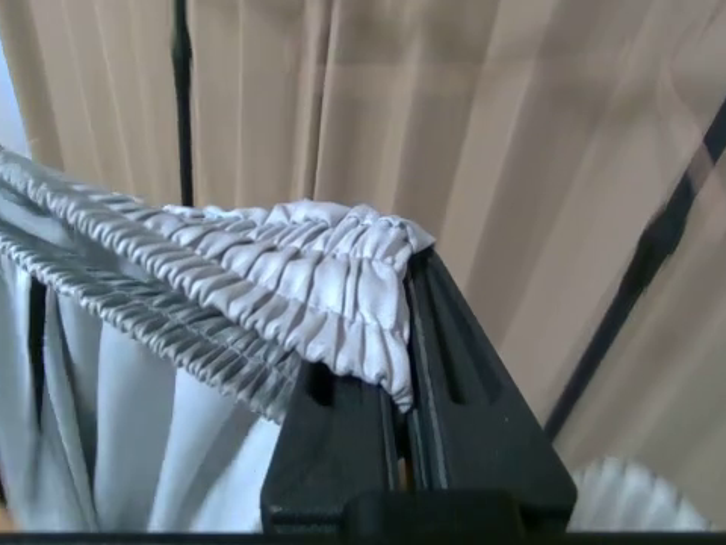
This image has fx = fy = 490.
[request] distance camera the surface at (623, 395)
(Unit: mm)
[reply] Estimated at 895 millimetres.
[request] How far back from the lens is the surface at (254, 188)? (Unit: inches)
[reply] Maybe 41.9 inches.
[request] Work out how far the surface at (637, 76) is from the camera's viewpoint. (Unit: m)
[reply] Around 0.668 metres.
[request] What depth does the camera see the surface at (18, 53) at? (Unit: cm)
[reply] Somewhere near 121.0 centimetres.
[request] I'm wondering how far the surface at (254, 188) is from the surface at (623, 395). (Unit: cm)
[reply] About 83.1 centimetres.
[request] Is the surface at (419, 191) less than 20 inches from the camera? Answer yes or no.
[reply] No.
